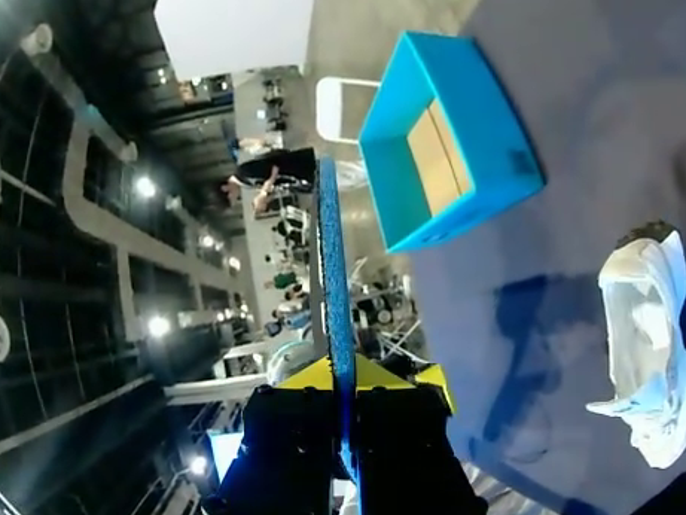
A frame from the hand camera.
Identify the one closer to the camera: the point at (548, 363) or the point at (130, 88).
=> the point at (548, 363)
For this image, determine the depth of the point at (406, 215).
=> approximately 725 millimeters
From the camera, how far is the point at (249, 122)?
=> approximately 6355 millimeters
Find the depth of the point at (228, 30).
=> approximately 4244 millimeters
Let me check the distance from the point at (228, 30) to the point at (548, 363).
=> approximately 6176 millimeters
From the camera, how far is the point at (515, 2)?
=> approximately 301 millimeters
